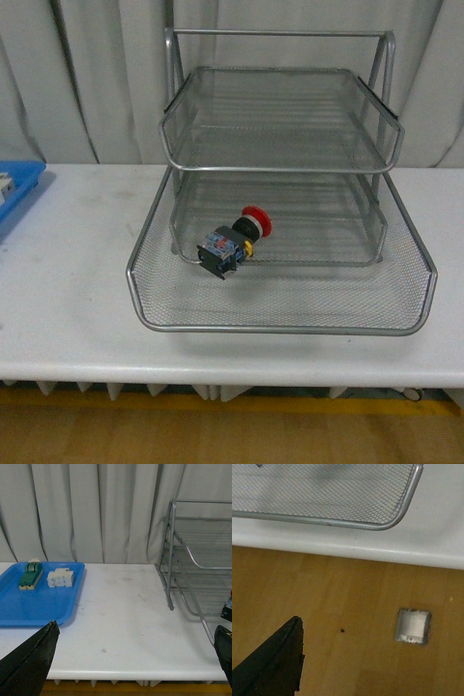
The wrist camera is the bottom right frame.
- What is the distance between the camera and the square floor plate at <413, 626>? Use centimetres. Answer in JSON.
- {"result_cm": 107.5}
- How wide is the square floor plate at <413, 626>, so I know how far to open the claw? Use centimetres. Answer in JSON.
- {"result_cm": 11.3}
